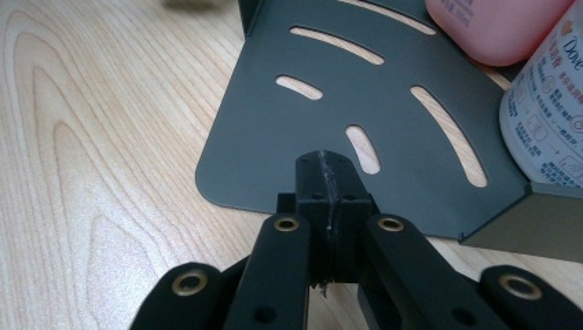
The surface at (x=568, y=33) and the surface at (x=158, y=219) sit about 6.1 inches from each other.
The range from the camera to the surface at (x=142, y=190) is 4.7 inches.
Comparing the surface at (x=50, y=87) with the surface at (x=457, y=128), the object at greater depth is the surface at (x=50, y=87).
The depth of the surface at (x=472, y=91) is 5.5 inches.
From the lens, the surface at (x=568, y=33) is about 3.8 inches away.
The camera is separated from the surface at (x=149, y=50) by 6.5 inches.
The camera depth at the surface at (x=158, y=219) is 4.5 inches.
